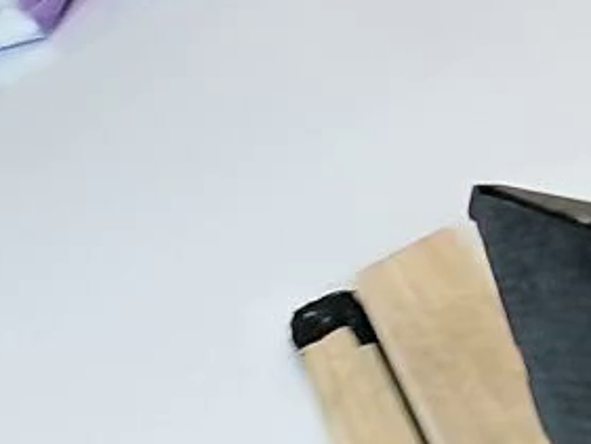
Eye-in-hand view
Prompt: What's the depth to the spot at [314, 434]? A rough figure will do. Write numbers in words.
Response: eight inches

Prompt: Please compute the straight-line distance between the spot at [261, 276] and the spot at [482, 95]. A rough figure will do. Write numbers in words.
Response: four inches

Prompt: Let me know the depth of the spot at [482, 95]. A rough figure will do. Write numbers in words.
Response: ten inches

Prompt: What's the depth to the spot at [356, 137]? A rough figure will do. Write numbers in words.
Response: eleven inches

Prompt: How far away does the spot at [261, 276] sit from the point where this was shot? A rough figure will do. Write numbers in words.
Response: ten inches

